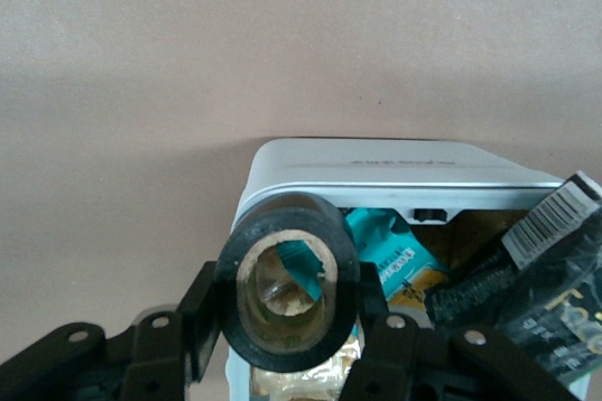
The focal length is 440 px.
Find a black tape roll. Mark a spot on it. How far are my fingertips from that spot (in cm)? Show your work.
Where the fingertips would meet: at (289, 304), depth: about 16.4 cm
Black tape roll: at (292, 355), depth: about 13.7 cm
Ahead = object depth - fingertip depth = 13.7 - 16.4 = -2.7 cm
Right of the fingertips: about 0.3 cm
Down from the fingertips: about 0.6 cm
Total distance = sqrt(ahead^2 + right^2 + down^2) = sqrt((-2.7)^2 + 0.3^2 + 0.6^2) = 2.8 cm
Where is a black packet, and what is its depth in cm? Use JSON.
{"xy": [559, 282], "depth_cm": 12.9}
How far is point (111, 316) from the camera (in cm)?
28.2
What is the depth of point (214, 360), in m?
0.293
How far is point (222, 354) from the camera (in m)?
0.293
